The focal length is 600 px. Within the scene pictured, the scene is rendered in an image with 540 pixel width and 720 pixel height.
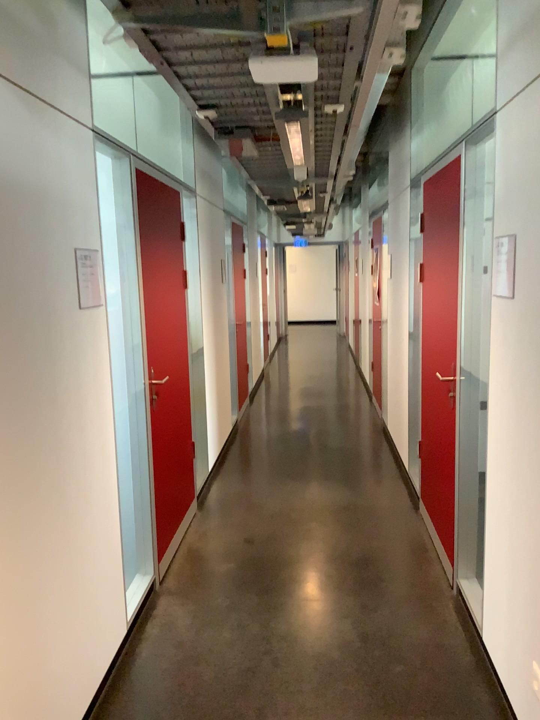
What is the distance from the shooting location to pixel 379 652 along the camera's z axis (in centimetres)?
252

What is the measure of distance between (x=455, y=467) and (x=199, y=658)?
57.7 inches

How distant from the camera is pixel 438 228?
311 cm

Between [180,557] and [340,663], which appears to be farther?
[180,557]

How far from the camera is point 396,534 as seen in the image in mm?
3604

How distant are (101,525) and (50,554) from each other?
0.45m

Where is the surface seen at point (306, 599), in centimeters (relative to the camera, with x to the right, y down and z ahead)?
(18, 121, 294)

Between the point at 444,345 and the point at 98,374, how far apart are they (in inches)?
69.0

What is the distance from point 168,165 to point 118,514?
7.11 feet

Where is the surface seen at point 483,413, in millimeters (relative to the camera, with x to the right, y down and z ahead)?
(920, 263, 2568)

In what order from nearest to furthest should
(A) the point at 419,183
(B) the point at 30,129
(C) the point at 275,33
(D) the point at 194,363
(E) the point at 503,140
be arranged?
(C) the point at 275,33, (B) the point at 30,129, (E) the point at 503,140, (A) the point at 419,183, (D) the point at 194,363

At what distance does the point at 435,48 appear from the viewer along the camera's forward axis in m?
3.92

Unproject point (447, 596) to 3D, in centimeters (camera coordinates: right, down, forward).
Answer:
(87, 119, 294)

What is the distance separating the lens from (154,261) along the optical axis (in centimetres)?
316

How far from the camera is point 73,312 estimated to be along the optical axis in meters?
2.06

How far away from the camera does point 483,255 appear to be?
239 cm

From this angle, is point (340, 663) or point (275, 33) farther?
point (340, 663)

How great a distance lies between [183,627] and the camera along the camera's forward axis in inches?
108

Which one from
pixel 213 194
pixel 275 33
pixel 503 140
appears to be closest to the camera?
pixel 275 33

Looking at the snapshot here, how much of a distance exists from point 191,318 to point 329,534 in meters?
1.66

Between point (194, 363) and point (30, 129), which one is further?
point (194, 363)

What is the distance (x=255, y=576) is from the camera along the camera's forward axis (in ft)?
10.4

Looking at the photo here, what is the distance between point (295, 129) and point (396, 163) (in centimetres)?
164
